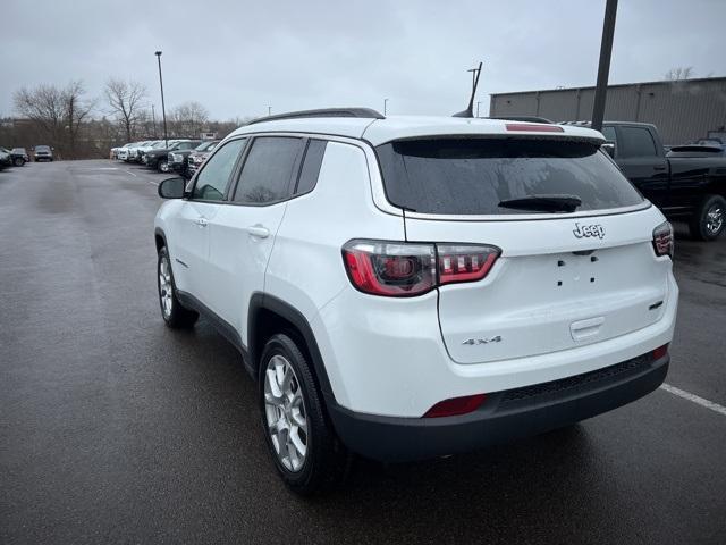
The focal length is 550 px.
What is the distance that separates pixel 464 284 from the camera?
2090 mm

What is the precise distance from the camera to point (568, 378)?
2346mm

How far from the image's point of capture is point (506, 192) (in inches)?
91.2

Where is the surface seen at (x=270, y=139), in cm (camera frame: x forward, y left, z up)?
(335, 56, 81)

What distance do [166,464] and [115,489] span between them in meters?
0.29

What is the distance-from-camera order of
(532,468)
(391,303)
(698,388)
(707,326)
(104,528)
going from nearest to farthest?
1. (391,303)
2. (104,528)
3. (532,468)
4. (698,388)
5. (707,326)

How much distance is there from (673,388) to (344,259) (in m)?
3.00

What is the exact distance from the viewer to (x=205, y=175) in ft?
13.8

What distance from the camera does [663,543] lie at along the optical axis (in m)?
2.39

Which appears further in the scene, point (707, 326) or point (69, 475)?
point (707, 326)

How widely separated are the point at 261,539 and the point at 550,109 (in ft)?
155

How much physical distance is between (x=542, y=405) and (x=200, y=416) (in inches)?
86.9

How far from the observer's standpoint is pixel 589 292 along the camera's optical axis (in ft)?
7.83

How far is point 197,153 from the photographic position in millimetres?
23250

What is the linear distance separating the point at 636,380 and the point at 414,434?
1.17 metres

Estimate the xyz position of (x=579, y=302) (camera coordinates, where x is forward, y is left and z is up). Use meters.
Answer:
(2.35, -0.93, -0.13)

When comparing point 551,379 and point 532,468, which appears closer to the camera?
point 551,379

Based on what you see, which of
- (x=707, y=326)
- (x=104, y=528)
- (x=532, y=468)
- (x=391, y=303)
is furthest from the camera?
(x=707, y=326)

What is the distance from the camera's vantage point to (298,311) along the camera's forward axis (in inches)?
96.2

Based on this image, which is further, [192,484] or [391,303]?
[192,484]

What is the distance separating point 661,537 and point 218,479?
2.11m

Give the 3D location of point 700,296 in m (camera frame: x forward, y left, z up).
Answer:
(6.44, -3.95, -0.29)

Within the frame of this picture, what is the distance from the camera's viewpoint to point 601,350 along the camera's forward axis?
2.41m
